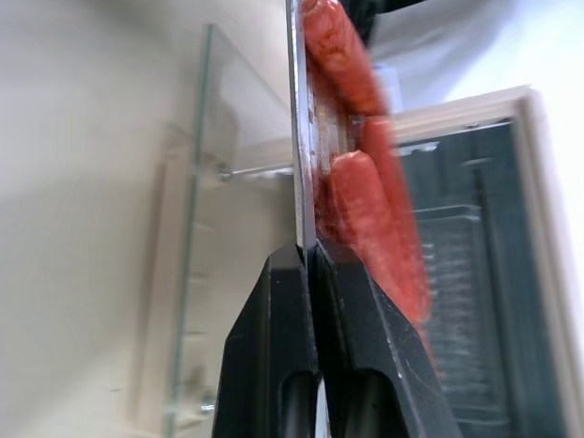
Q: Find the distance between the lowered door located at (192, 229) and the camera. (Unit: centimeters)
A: 21.4 cm.
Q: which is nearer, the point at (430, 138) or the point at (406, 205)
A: The point at (406, 205).
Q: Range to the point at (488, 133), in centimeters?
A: 25.1 cm.
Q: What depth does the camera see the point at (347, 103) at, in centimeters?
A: 15.9 cm.
